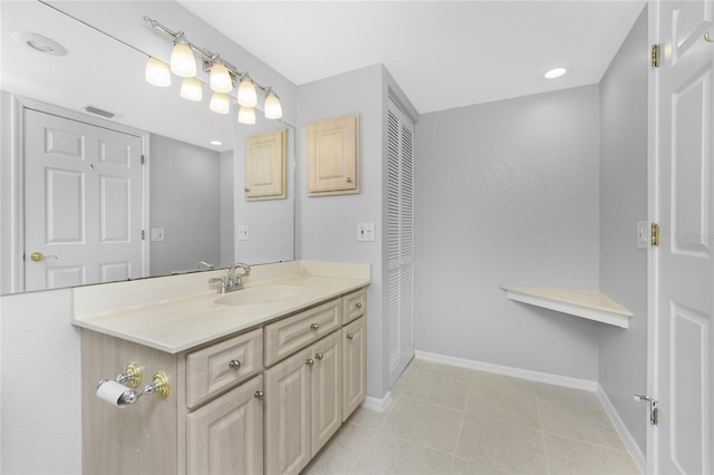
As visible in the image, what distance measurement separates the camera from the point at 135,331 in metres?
0.86

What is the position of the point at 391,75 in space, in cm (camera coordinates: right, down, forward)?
(25, -117, 198)

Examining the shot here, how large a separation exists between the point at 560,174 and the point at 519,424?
1814 millimetres

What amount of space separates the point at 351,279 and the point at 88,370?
4.30 feet

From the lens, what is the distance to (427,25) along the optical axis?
4.96 ft

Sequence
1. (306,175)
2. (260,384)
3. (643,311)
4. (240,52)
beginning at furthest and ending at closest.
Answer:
(306,175) > (240,52) > (643,311) > (260,384)

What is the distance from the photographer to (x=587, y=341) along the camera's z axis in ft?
6.89

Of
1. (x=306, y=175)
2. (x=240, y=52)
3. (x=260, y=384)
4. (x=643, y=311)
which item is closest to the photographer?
(x=260, y=384)

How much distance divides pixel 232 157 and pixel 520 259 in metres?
2.30

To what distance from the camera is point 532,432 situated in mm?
1648

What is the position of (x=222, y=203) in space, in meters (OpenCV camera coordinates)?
(-0.78, -0.20, 1.59)

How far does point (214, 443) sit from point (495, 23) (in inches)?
89.5

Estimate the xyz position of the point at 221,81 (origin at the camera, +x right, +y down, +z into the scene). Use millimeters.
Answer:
(-724, -831, 1464)

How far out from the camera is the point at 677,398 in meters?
1.09

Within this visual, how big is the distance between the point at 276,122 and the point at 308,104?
31 centimetres

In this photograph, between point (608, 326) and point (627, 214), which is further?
point (608, 326)

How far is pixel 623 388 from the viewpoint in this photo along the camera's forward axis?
1.62 metres

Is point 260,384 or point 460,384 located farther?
point 460,384

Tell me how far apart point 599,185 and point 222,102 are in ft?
8.66

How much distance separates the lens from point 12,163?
0.89 metres

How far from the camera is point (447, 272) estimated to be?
100.0 inches

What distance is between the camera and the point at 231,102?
5.37 ft

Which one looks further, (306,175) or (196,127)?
(306,175)
